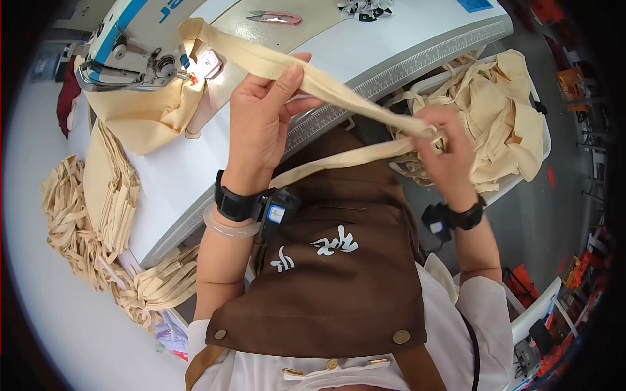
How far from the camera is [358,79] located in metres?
0.237

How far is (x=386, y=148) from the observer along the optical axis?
23.1 centimetres

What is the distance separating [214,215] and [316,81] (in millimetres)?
187

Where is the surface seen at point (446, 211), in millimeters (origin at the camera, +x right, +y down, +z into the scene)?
(184, 26, 230)

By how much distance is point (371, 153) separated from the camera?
0.801 ft

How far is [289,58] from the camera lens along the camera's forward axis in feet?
0.491

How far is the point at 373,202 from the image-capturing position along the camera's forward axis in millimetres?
386

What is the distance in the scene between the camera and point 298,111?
0.200 metres

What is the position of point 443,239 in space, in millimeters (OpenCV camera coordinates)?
(199, 72, 251)

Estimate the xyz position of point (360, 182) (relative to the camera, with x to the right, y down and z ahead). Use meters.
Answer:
(0.102, -0.022, 0.413)

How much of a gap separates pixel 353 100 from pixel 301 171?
0.563 ft

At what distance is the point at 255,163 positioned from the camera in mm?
181

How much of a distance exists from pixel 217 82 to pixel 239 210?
0.776ft

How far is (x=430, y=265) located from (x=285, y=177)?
1.744 ft

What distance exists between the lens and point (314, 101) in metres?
0.183

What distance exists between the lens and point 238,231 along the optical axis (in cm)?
23.9
